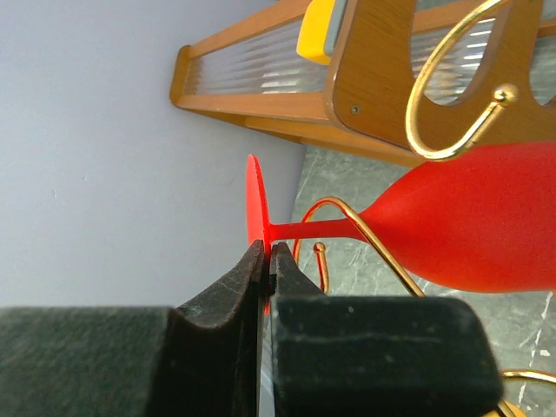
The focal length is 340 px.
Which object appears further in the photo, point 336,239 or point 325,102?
point 336,239

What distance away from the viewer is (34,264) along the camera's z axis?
1.861ft

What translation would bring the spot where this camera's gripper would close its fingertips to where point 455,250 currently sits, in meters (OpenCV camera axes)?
(0.080, 0.003, 0.004)

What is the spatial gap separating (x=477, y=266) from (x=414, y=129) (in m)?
0.081

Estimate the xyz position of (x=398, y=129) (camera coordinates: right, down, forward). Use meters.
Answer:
(0.075, -0.051, 0.226)

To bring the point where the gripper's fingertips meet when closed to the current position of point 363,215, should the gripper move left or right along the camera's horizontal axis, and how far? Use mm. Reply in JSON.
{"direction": "right", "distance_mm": 44}

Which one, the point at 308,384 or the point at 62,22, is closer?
the point at 308,384

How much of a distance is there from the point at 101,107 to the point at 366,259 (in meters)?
0.514

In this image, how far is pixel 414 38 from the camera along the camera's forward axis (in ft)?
1.160

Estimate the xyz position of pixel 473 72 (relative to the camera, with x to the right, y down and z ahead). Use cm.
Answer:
(15.5, -10.9, 27.6)

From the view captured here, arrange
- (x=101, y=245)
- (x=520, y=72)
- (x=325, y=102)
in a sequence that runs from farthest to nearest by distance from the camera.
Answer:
(x=101, y=245)
(x=520, y=72)
(x=325, y=102)

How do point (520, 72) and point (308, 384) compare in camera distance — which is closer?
point (308, 384)

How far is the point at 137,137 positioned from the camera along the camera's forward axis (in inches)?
23.99

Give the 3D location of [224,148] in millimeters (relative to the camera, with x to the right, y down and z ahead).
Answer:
(-121, -115, 691)

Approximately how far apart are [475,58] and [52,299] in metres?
0.703

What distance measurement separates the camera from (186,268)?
698 mm

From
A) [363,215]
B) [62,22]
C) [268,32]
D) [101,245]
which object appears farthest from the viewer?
[101,245]

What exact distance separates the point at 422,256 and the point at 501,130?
0.190m

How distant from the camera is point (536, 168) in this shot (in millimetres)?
147

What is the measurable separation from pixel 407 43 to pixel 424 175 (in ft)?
0.325

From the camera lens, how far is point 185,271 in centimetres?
69.7

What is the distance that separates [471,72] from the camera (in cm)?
28.0

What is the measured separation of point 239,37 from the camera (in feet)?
1.301

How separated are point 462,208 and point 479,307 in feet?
1.046

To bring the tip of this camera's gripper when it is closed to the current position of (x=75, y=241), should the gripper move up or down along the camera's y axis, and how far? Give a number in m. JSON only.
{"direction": "down", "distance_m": 0.044}

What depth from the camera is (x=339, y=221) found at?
0.537 ft

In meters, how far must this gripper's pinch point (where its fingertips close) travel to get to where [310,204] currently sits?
0.576
